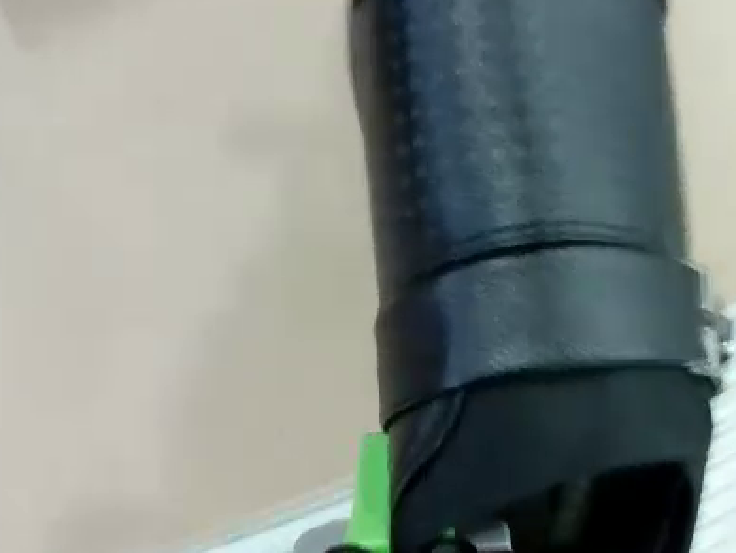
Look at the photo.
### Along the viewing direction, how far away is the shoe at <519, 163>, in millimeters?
About 109mm.

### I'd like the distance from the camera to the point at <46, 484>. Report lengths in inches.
Roughly 14.5in.

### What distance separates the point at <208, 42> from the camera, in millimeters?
Looks like 347mm.

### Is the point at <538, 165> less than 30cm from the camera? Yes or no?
Yes.

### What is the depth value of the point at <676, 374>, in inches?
The depth is 4.1in.

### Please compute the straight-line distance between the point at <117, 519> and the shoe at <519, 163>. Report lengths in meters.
Around 0.360m, point to point.

